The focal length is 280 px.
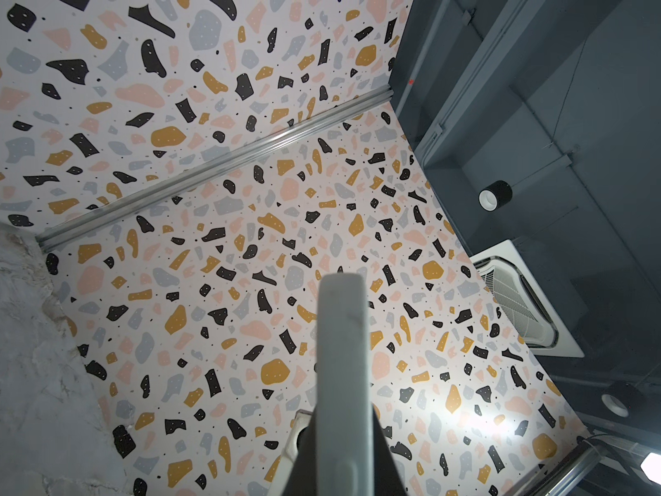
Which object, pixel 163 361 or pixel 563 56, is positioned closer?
pixel 163 361

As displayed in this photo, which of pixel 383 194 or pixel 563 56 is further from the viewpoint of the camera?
pixel 563 56

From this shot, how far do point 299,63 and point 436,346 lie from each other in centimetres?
73.3

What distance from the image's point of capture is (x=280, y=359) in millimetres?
678

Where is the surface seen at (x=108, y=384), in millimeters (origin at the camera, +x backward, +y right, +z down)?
(-617, -484, 280)

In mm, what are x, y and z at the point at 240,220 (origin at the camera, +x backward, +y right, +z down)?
(-741, -235, -66)

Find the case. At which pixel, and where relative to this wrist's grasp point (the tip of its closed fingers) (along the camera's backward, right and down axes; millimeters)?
[341,344], offset (28, -1, -32)

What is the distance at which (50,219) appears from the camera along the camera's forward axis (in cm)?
63.1

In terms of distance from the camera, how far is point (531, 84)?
2.251m

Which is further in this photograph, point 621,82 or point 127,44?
point 621,82

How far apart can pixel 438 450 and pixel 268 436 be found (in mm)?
419

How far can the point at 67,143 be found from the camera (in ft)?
1.681

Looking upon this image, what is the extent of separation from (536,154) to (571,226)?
686 millimetres

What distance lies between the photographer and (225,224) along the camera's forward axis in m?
0.734

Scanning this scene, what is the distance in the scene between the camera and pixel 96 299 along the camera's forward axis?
0.656m

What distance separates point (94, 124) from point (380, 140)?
65.9 centimetres

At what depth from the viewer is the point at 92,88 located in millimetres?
459

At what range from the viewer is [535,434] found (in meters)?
0.700
